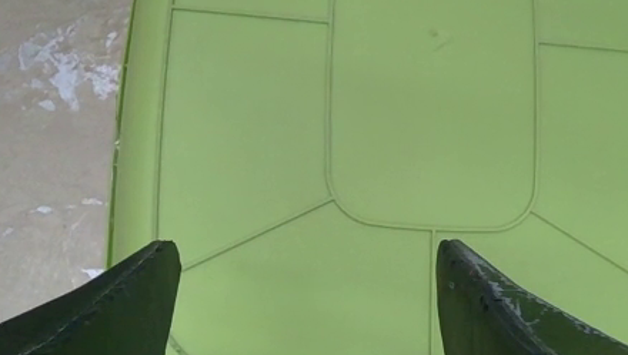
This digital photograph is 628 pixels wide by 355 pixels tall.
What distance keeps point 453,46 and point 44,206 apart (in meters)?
0.209

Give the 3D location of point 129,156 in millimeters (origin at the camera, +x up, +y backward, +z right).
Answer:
(8, -237, -70)

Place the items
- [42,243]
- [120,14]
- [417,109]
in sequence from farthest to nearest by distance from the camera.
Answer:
[120,14] > [42,243] > [417,109]

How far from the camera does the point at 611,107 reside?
0.829 ft

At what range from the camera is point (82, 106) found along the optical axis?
1.036 ft

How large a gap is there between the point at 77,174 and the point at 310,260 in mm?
143

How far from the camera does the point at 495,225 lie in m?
0.240

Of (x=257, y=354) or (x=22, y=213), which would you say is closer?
(x=257, y=354)

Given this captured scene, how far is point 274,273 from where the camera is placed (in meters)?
0.230

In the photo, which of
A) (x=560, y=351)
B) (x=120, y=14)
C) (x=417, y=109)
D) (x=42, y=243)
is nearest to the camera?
(x=560, y=351)

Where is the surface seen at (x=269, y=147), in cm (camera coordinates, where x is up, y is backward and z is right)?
(1.2, -23.8, -1.7)

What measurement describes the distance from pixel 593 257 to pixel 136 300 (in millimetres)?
190

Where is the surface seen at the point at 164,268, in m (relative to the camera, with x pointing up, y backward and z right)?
(-0.020, -0.137, -0.033)

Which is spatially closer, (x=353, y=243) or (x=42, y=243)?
(x=353, y=243)

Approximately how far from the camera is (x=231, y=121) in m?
0.238

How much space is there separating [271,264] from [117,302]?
12.5 centimetres

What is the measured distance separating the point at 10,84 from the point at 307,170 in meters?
0.175

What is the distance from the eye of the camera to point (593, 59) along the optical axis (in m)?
0.256

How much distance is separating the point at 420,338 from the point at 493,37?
0.415ft

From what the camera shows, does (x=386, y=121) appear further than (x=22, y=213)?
No

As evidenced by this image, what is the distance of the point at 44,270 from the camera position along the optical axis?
301 mm

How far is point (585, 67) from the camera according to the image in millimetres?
255

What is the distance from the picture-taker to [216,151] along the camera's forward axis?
0.774 feet
